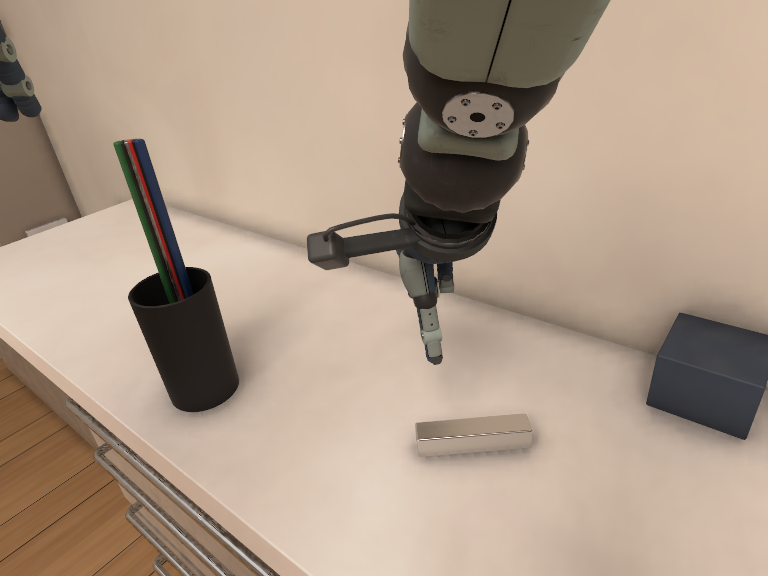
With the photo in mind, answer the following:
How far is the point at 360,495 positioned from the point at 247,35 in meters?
0.606

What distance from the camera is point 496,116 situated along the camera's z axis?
0.209 meters

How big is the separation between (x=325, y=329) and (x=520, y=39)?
50.5 centimetres

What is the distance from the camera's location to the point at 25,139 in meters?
1.266

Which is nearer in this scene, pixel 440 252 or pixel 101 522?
pixel 440 252

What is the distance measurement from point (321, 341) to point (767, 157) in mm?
462

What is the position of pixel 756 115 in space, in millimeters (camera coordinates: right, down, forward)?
(287, -133, 402)

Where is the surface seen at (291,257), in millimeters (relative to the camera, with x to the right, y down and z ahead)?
(-146, -48, 820)

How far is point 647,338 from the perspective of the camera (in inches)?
21.38

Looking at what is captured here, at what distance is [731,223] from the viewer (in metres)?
0.446

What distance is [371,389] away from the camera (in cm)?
54.0

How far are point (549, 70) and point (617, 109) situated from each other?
32.8 cm

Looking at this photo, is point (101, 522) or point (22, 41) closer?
point (22, 41)

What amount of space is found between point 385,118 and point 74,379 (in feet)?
1.552

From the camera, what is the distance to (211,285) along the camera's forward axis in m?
0.501

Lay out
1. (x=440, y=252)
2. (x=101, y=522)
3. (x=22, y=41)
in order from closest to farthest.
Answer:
1. (x=440, y=252)
2. (x=22, y=41)
3. (x=101, y=522)

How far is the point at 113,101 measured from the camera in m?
1.017

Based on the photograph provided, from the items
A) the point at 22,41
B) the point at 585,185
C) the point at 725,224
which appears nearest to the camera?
the point at 725,224

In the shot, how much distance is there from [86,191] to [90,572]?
100.5 cm

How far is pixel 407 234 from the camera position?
0.338m

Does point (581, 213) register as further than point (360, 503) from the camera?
Yes

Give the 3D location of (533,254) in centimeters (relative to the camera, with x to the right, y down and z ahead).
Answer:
(16.7, -3.7, 58.3)

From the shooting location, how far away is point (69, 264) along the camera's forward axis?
87.1 centimetres
